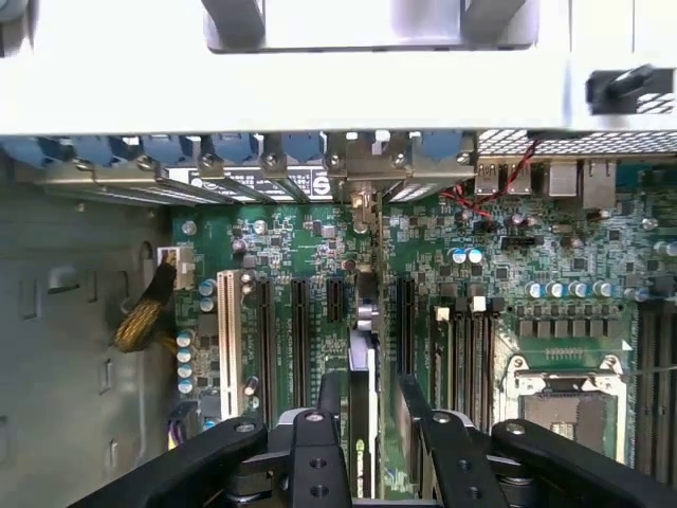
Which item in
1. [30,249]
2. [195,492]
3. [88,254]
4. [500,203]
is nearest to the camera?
[195,492]

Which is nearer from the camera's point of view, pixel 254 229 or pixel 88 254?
pixel 88 254

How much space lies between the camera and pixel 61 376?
0.523ft

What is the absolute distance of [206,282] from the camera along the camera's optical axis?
0.788 feet

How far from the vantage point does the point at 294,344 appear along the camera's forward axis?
0.244m

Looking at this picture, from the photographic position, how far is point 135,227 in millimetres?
216

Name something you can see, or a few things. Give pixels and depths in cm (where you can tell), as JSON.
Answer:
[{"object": "motherboard", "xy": [530, 265], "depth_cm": 24.3}, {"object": "gpu", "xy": [364, 319]}]

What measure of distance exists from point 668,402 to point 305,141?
27.1 cm

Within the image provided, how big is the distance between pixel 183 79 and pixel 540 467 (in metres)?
0.114

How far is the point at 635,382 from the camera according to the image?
0.811ft

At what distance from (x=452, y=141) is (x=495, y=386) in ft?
0.587

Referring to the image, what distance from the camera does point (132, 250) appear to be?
21.2 centimetres

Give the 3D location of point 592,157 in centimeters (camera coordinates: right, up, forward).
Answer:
(12.9, 5.1, 20.9)

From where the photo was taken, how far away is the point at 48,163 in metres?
0.129

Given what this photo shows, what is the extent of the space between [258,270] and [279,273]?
0.013 meters

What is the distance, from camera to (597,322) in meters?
0.239

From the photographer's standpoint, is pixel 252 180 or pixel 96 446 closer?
pixel 252 180

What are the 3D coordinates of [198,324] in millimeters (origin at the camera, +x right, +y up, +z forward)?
(-81, -38, 242)
